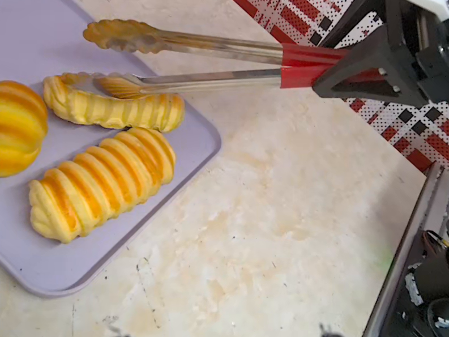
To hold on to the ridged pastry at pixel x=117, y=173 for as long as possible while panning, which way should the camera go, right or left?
left

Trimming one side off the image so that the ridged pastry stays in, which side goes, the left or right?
right

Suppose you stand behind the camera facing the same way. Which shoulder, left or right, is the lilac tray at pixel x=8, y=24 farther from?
right

